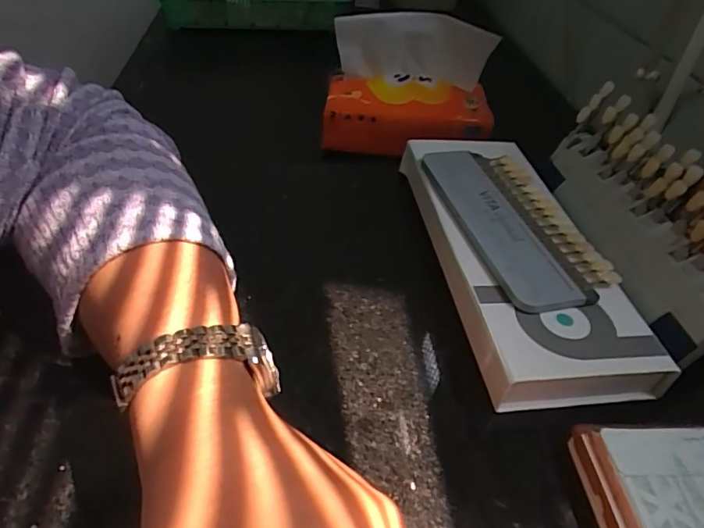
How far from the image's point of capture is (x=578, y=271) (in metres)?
0.280

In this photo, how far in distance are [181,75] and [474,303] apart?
0.792m

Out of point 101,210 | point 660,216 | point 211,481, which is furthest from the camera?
point 660,216

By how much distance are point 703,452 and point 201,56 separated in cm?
85.7

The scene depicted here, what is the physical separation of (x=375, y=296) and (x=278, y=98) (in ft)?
2.187

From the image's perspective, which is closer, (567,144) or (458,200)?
(458,200)

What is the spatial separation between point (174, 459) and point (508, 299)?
17.9 cm

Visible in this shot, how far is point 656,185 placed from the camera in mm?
283

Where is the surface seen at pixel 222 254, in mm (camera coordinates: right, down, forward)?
(-63, -5, 242)

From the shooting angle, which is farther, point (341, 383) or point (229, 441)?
point (341, 383)

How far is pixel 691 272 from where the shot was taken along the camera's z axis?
0.257 m

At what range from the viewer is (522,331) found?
248 mm

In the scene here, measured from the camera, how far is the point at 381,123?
20.03 inches

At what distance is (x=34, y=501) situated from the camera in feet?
0.644

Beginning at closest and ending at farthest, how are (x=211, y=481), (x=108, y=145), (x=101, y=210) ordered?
(x=211, y=481)
(x=101, y=210)
(x=108, y=145)

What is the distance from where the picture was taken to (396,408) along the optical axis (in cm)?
24.0

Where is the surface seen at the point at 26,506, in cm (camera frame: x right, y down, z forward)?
(-12.8, 9.5, 19.5)

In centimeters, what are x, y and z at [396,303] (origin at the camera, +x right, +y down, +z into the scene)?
(2.6, 2.3, 29.0)

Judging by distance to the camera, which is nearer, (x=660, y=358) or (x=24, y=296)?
(x=660, y=358)

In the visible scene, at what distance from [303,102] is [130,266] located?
0.698 meters

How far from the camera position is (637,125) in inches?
11.92

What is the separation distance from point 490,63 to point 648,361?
1.279ft

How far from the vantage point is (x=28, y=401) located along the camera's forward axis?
0.749 ft
